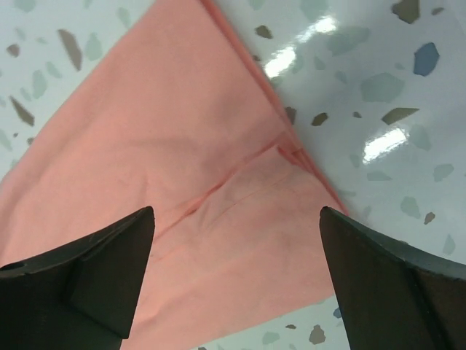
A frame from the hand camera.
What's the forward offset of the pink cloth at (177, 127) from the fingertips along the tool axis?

7.0 cm.

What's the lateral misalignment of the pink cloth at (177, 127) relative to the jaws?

4.1 cm left.

